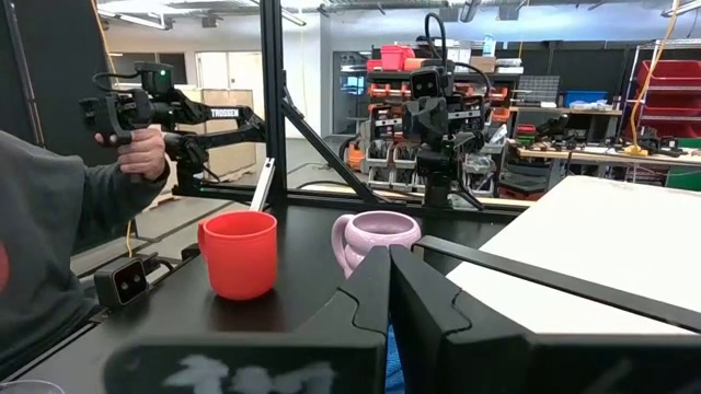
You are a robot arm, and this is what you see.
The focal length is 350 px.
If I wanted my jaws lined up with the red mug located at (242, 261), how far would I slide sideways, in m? In the left-right direction, the red mug located at (242, 261) is displaced from the claw by 0.136 m to the left.
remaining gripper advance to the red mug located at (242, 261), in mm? The forward offset of the red mug located at (242, 261) from the gripper's fingertips along the approach axis is 259 mm.
